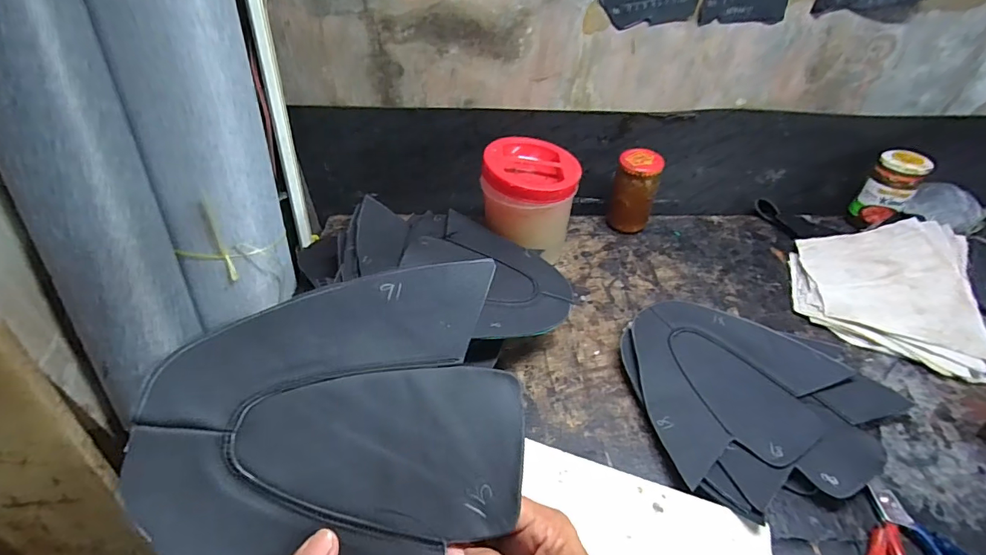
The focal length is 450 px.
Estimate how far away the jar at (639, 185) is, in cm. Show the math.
Edge pixels: (645, 148), (619, 232)
Physical span: about 12.9 cm
Span in the image = sqrt((645 - 619)^2 + (232 - 148)^2) = 88 px
Depth = focal length * physical span / span in the image = 450 * 12.9 / 88 = 66.0 cm
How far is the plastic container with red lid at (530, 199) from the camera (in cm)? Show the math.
Edge pixels: (548, 142), (549, 262)
Physical span: about 15.8 cm
Span in the image = sqrt((549 - 548)^2 + (262 - 142)^2) = 120 px
Depth = focal length * physical span / span in the image = 450 * 15.8 / 120 = 59.2 cm
